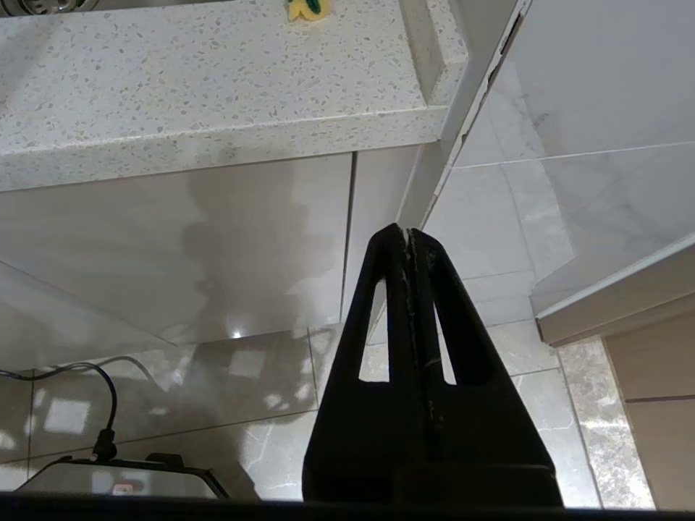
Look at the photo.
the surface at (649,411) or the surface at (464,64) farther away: surface at (649,411)
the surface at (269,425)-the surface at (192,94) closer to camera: surface at (192,94)
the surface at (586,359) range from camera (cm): 95.7
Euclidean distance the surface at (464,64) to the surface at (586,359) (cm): 89.5
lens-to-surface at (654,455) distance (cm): 88.2
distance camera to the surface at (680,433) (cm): 80.9
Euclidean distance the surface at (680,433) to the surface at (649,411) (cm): 6.7
